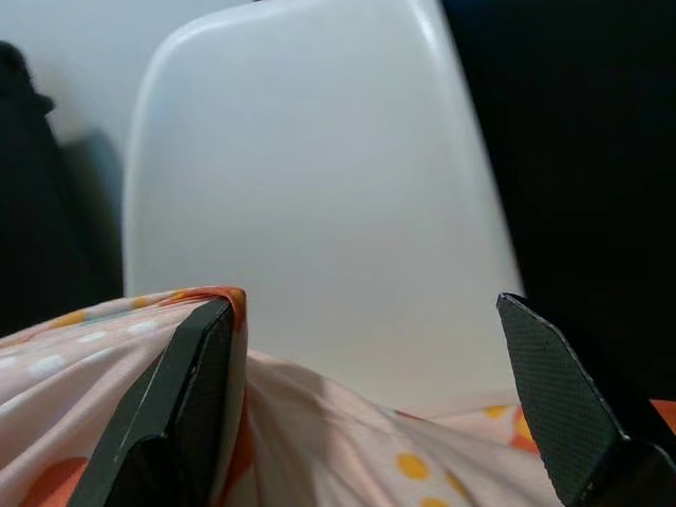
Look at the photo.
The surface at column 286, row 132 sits 307 millimeters from the camera.
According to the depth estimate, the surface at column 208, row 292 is 112 millimeters from the camera.
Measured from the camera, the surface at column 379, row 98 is 275 millimeters away.
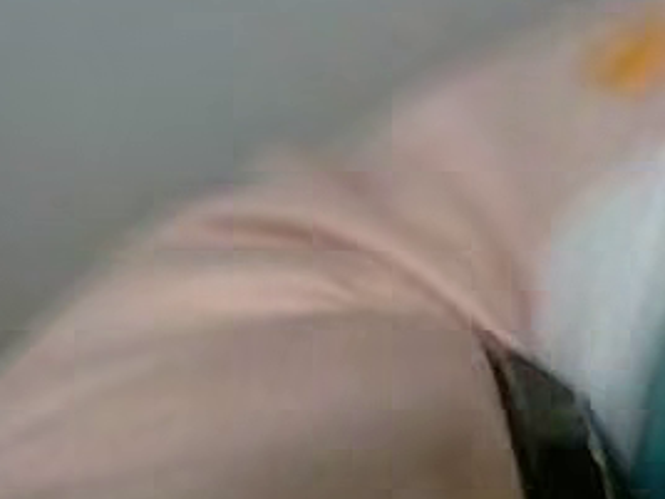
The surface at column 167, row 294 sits 122 millimeters from the camera.
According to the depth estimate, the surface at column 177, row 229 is 143 millimeters from the camera.
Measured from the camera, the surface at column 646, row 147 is 103 millimeters away.
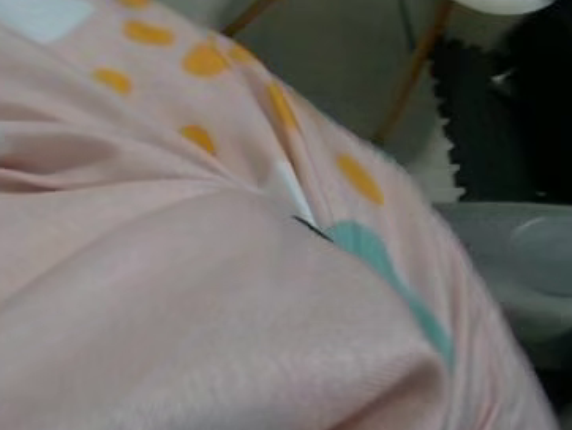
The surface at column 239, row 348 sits 67 millimeters from the camera.
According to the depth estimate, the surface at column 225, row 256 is 78 millimeters from the camera.
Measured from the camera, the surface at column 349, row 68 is 1179 millimeters away.
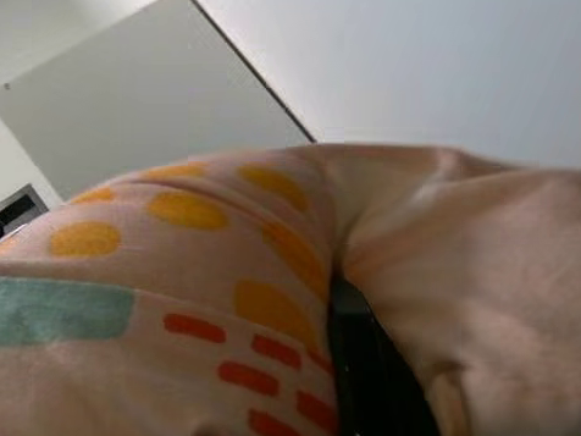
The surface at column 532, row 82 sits 497 millimeters from the camera.
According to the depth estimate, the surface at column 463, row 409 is 72 millimeters from the camera.
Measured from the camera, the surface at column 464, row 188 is 116 millimeters away.
